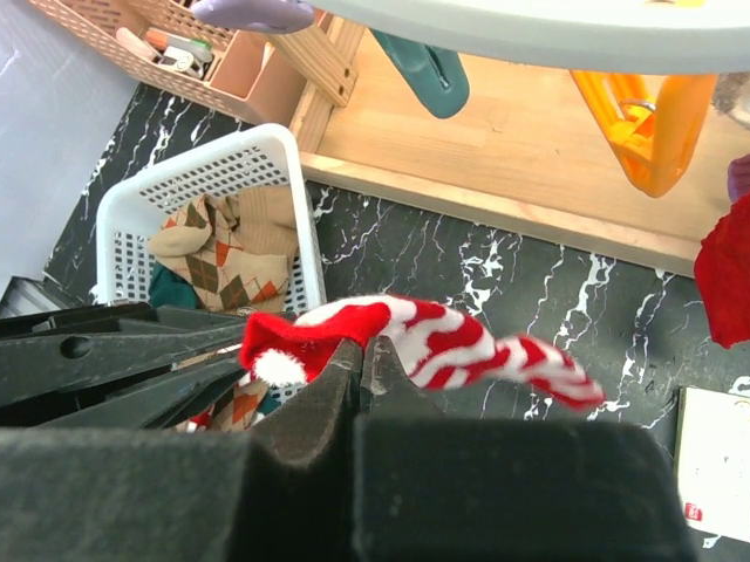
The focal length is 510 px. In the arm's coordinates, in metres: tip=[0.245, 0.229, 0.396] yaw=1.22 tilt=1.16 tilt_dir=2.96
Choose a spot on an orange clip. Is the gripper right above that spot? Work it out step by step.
Orange clip: at (652, 145)
Spot straight below the gripper: (517, 396)
Gap right in the picture ≈ 0.081 m
Gap up in the picture ≈ 0.043 m
Picture right, in the arm's axes = (cos(yaw), sin(yaw)) = (cos(1.22), sin(1.22)) = (0.344, 0.939)
Picture up, in the arm's axes = (-sin(yaw), cos(yaw)) = (-0.939, 0.344)
Move = gap right * picture right + gap up * picture up = 0.081 * (0.344, 0.939) + 0.043 * (-0.939, 0.344) = (-0.013, 0.091) m
Goal = tip + move = (0.245, 0.229) + (-0.013, 0.091) = (0.232, 0.320) m
Distance to move = sqrt((-0.013)^2 + 0.091^2) = 0.092 m
Lined up (within 0.02 m)? 0.092 >= 0.02, so no
